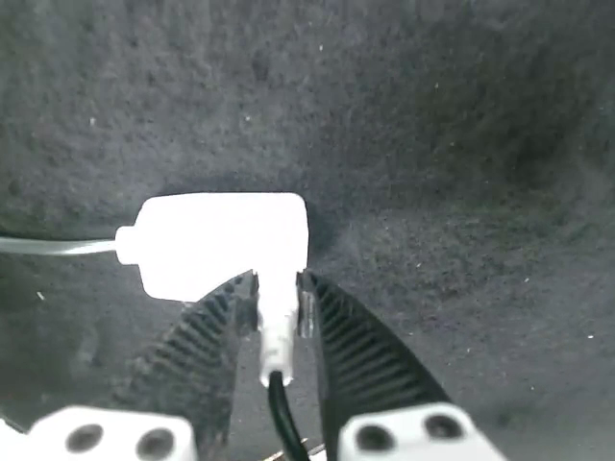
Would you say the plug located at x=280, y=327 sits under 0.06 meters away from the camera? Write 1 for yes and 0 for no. 0
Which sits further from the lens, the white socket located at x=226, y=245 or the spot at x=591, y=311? spot at x=591, y=311
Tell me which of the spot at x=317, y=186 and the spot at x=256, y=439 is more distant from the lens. spot at x=256, y=439
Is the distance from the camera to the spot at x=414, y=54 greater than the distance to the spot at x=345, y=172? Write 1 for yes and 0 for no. 0
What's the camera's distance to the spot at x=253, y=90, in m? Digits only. 0.112
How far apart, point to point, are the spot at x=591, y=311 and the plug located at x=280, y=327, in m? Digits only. 0.120
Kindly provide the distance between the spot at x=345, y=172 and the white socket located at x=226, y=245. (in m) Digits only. 0.040
